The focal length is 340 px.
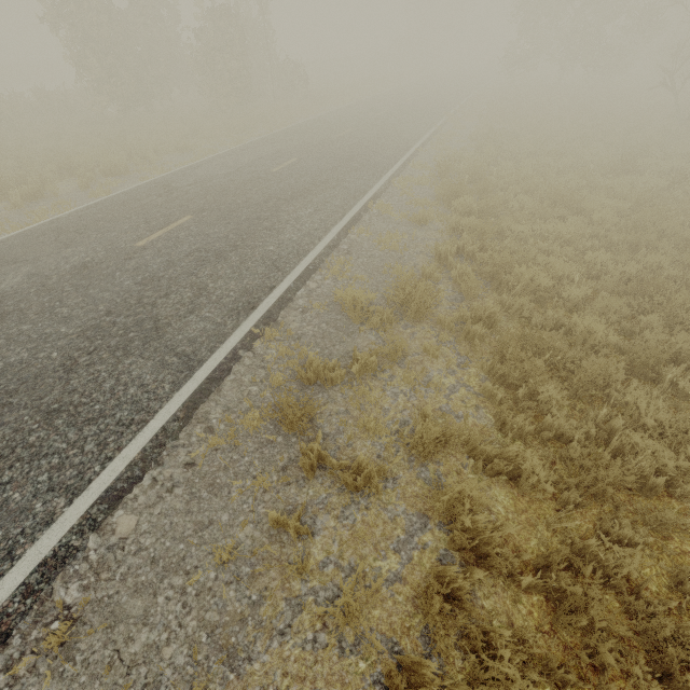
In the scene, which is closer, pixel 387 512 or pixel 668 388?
pixel 387 512

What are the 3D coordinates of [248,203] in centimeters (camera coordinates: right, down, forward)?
(-260, -383, 931)

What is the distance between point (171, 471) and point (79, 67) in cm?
2386

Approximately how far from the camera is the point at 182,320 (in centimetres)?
554

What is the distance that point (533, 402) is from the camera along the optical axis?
15.6 feet

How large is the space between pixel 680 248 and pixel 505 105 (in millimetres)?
19911

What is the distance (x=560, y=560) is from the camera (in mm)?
3332

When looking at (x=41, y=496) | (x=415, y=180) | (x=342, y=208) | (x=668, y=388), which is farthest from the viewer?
(x=415, y=180)

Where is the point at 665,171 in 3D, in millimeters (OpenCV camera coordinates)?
(10466, -5646, 11258)

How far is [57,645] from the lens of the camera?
8.85 ft

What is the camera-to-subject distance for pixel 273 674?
261 centimetres

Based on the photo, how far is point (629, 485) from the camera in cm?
324

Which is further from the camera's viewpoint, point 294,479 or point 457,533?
point 294,479

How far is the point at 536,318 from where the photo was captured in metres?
5.70

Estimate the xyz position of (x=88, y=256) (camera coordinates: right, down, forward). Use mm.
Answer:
(-5276, -1833, 7109)

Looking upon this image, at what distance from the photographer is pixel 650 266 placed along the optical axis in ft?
21.9

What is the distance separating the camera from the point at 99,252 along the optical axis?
7211 mm

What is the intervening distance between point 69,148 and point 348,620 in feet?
63.3

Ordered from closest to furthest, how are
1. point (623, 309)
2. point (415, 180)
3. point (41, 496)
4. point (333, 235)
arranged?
point (41, 496), point (623, 309), point (333, 235), point (415, 180)

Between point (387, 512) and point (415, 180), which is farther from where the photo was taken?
point (415, 180)

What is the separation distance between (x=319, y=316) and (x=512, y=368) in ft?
10.2

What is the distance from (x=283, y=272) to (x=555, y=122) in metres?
18.2
